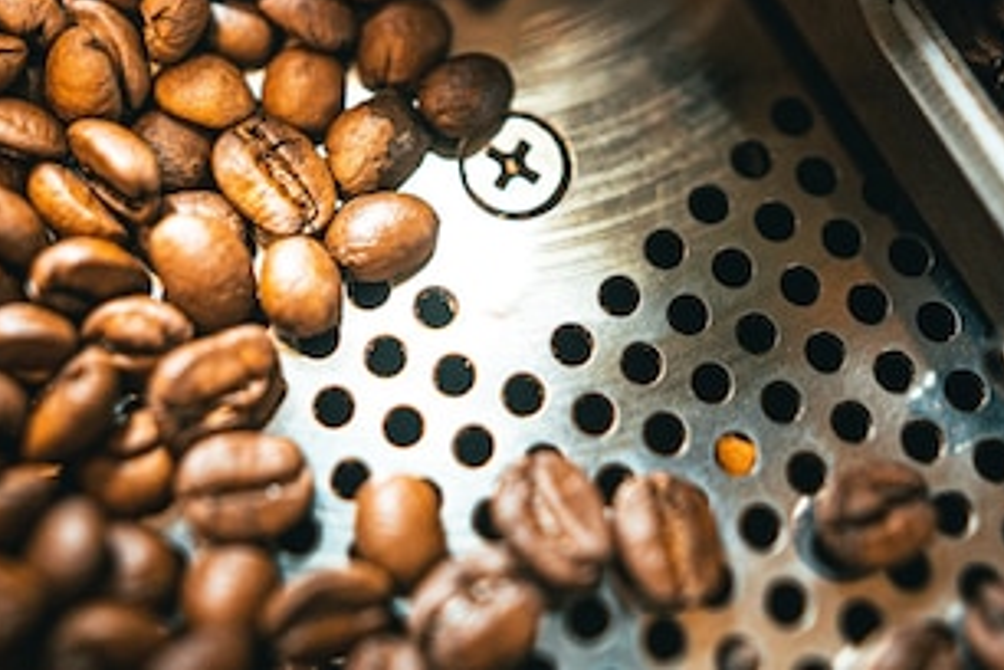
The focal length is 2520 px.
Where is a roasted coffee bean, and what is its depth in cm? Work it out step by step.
Position in the image: (552, 520)
Endpoints: (520, 458), (588, 586)
Size in pixels = sqrt((588 - 520)^2 + (586 - 458)^2) = 145 px
Real size: about 1.1 cm
Distance from the camera = focal length * real size / size in pixels = 2520 * 1.1 / 145 = 19.1 cm
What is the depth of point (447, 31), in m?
0.222
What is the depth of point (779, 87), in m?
0.223
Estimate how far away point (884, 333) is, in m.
0.210
